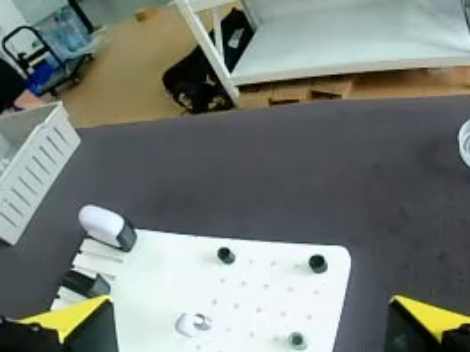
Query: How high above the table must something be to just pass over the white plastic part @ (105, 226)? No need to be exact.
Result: 58mm
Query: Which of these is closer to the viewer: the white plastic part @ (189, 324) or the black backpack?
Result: the white plastic part
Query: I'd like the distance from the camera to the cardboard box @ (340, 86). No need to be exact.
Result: 1588mm
